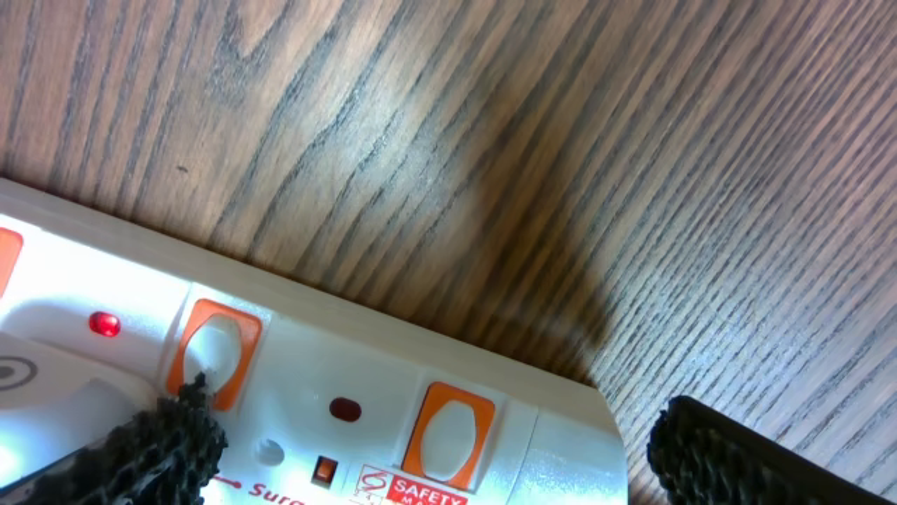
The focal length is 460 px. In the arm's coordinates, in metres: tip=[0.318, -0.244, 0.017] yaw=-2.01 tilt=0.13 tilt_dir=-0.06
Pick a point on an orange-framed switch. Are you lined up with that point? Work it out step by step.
Orange-framed switch: at (452, 429)
Where the gripper would land: (444, 409)
Offset right in the image: about 0.001 m
Offset up in the image: about -0.005 m
Image right, in the arm's axes = (cos(yaw), sin(yaw)) = (cos(-2.01), sin(-2.01)) = (-0.425, -0.905)
Image up, in the arm's axes = (-sin(yaw), cos(yaw)) = (0.905, -0.425)
Move = offset right * image right + offset up * image up = 0.001 * (-0.425, -0.905) + (-0.005) * (0.905, -0.425) = (-0.005, 0.001) m
Target = tip + move = (0.318, -0.244) + (-0.005, 0.001) = (0.313, -0.243) m
Length of the move = sqrt((-0.005)^2 + 0.001^2) = 0.005 m
Lined up (within 0.02 m)? 0.005 < 0.02, so yes
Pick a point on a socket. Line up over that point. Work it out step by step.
Socket: at (562, 435)
Where the gripper would land: (444, 409)
Offset right in the image: about 0.025 m
Offset up in the image: about -0.006 m
Image right, in the arm's axes = (cos(yaw), sin(yaw)) = (cos(-2.01), sin(-2.01)) = (-0.425, -0.905)
Image up, in the arm's axes = (-sin(yaw), cos(yaw)) = (0.905, -0.425)
Move = offset right * image right + offset up * image up = 0.025 * (-0.425, -0.905) + (-0.006) * (0.905, -0.425) = (-0.016, -0.020) m
Target = tip + move = (0.318, -0.244) + (-0.016, -0.020) = (0.302, -0.264) m
Length of the move = sqrt((-0.016)^2 + (-0.020)^2) = 0.026 m
Lined up before the move (within 0.02 m)? 0.026 >= 0.02, so no
